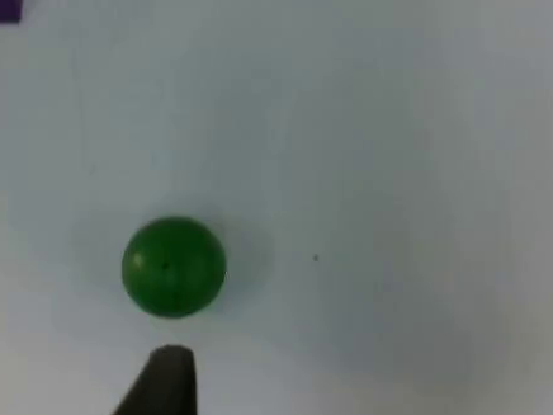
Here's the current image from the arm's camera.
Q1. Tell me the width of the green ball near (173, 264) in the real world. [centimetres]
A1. 4.4 centimetres

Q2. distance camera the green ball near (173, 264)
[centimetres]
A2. 31.8 centimetres

